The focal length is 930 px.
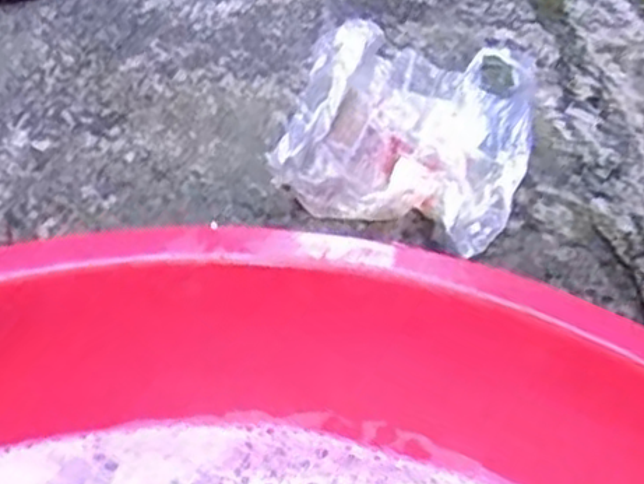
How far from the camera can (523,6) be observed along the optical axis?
1.332 meters

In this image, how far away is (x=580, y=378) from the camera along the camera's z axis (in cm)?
51.5

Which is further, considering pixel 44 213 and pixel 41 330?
pixel 44 213

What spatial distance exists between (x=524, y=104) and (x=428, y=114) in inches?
4.24

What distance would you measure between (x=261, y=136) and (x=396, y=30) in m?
0.316

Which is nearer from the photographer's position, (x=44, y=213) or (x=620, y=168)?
(x=44, y=213)

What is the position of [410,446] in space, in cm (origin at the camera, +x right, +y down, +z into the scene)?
(5.5, 12.7, 57.7)

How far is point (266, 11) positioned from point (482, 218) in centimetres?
50.7

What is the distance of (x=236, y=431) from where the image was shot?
579mm

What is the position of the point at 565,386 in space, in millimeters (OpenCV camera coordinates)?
(137, 81, 522)

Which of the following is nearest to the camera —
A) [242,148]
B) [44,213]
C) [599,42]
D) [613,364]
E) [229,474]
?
[613,364]

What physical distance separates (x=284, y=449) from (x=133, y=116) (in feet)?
1.711

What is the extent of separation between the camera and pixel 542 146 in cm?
101.7

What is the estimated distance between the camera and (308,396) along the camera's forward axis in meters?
0.583

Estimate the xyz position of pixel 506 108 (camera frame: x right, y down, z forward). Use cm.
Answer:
(20.3, -14.7, 102.1)

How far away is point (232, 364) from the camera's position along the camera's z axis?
0.573m

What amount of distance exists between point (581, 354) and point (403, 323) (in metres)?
0.104

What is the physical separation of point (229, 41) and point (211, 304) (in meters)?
0.659

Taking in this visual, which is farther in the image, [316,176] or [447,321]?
[316,176]

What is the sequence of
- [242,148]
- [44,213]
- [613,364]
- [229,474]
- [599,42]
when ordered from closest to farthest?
1. [613,364]
2. [229,474]
3. [44,213]
4. [242,148]
5. [599,42]

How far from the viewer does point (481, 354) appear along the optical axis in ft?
1.774

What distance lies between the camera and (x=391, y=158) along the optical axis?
0.964 metres

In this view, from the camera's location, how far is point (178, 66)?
3.543 ft
